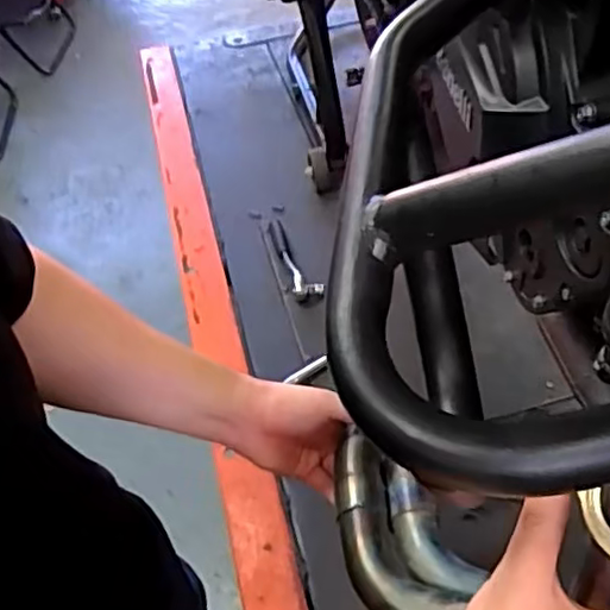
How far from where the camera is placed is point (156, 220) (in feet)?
8.506

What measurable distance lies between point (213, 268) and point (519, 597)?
927 millimetres

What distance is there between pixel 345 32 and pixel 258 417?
129.5 centimetres

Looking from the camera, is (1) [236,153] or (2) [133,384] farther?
(1) [236,153]

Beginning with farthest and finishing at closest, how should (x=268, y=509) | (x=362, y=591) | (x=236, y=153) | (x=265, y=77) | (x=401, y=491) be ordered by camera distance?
1. (x=265, y=77)
2. (x=236, y=153)
3. (x=268, y=509)
4. (x=401, y=491)
5. (x=362, y=591)

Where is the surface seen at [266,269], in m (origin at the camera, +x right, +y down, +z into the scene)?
(-0.059, -0.055, 1.176)

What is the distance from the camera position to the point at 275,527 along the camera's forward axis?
866 mm

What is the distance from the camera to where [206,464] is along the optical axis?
1734mm

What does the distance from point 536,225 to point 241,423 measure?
0.969ft

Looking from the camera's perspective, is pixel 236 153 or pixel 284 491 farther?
pixel 236 153

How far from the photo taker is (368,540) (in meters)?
0.581

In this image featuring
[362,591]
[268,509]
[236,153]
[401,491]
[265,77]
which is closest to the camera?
[362,591]

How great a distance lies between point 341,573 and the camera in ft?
2.643

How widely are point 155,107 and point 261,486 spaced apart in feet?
3.163

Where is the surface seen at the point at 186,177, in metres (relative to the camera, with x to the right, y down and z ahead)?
(-0.214, -0.229, 1.358)

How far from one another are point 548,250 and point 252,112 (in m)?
1.121

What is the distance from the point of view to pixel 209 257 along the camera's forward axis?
1221 millimetres

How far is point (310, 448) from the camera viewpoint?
685mm

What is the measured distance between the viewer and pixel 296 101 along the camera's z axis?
1.524 m

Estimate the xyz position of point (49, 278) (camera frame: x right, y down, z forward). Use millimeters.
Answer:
(-194, -19, 574)

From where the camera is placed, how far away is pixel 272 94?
1.593 m

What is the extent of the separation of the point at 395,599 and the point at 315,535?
311 millimetres

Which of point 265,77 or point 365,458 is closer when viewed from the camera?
point 365,458
